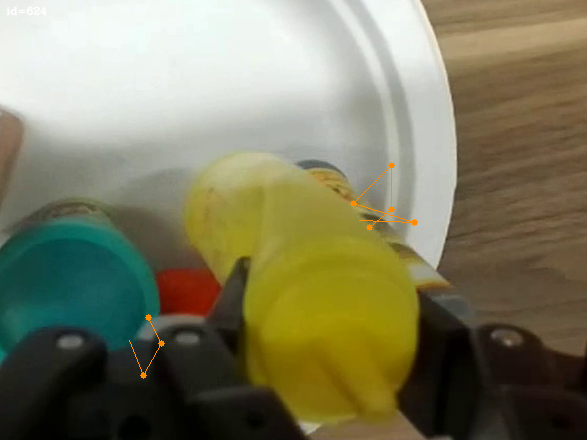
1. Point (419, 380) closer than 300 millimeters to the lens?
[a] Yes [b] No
a
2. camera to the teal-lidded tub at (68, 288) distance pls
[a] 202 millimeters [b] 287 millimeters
a
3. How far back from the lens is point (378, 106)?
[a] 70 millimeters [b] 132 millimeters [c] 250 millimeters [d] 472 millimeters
c
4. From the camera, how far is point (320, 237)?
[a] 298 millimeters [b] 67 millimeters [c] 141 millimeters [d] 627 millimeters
c
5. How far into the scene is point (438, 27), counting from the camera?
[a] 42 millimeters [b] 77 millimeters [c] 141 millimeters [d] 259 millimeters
d
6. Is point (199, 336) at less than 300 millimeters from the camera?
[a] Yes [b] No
a
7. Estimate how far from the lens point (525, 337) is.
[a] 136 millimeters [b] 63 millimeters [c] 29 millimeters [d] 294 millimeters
a
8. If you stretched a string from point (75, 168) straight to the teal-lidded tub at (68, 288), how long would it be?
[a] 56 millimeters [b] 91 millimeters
a
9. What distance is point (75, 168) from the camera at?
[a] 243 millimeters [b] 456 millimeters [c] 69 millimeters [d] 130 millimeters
a
